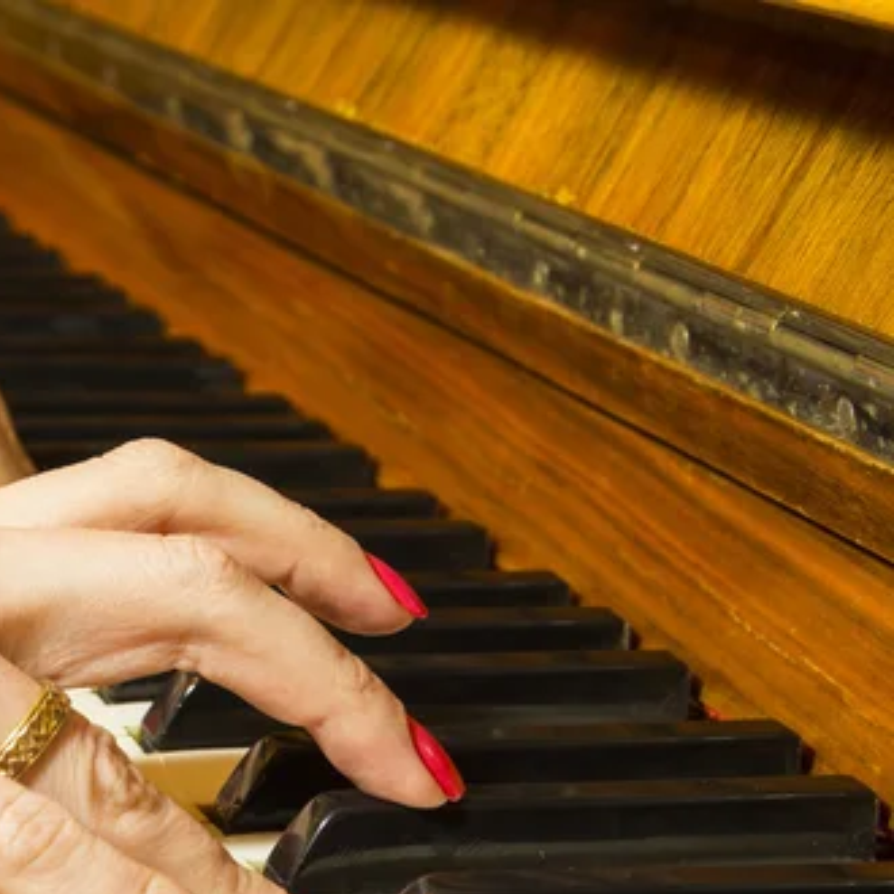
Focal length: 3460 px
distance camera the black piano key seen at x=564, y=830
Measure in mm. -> 522 mm
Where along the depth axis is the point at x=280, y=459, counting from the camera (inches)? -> 26.4 in
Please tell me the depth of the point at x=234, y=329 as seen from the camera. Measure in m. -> 0.757 m
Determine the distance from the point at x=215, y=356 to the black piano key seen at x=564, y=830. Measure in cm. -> 25.7 cm
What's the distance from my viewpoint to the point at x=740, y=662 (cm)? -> 56.5 cm
